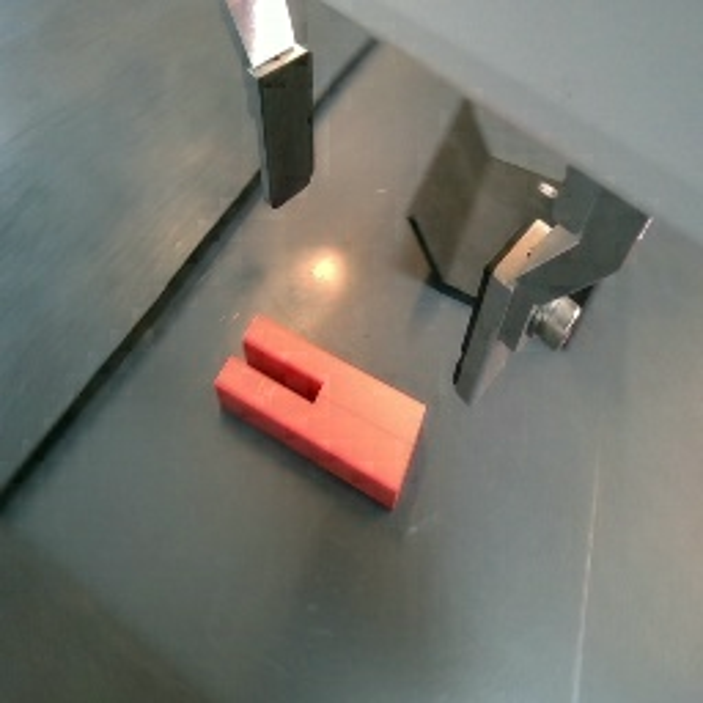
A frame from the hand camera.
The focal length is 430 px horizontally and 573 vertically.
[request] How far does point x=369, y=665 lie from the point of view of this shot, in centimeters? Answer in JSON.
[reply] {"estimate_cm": 17.2}
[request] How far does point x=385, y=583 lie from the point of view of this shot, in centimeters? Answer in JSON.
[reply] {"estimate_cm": 18.8}
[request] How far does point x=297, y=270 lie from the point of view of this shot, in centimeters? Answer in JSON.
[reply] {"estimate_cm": 27.9}
